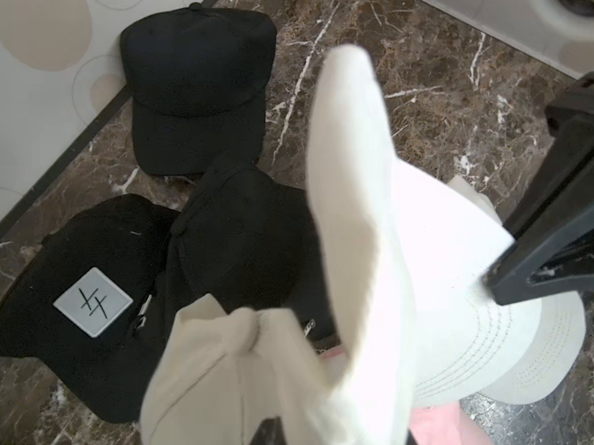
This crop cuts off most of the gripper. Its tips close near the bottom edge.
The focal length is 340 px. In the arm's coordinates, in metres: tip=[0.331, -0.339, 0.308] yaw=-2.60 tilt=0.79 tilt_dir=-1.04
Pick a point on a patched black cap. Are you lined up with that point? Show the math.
Patched black cap: pixel (81, 296)
Going straight down, the gripper lands at: (328, 379)
Offset right in the image ≈ -0.244 m
Offset up in the image ≈ 0.076 m
Image right, in the arm's axes = (cos(yaw), sin(yaw)) = (cos(-2.60), sin(-2.60)) = (-0.857, -0.516)
Image up, in the arm's axes = (-sin(yaw), cos(yaw)) = (0.516, -0.857)
Move = offset right × image right + offset up × image up = -0.244 × (-0.857, -0.516) + 0.076 × (0.516, -0.857) = (0.248, 0.061) m
Target = tip + move = (0.331, -0.339) + (0.248, 0.061) = (0.579, -0.278) m
Length of the move = √(0.248² + 0.061²) = 0.255 m
Lined up (within 0.02 m)? 0.255 ≥ 0.02, so no
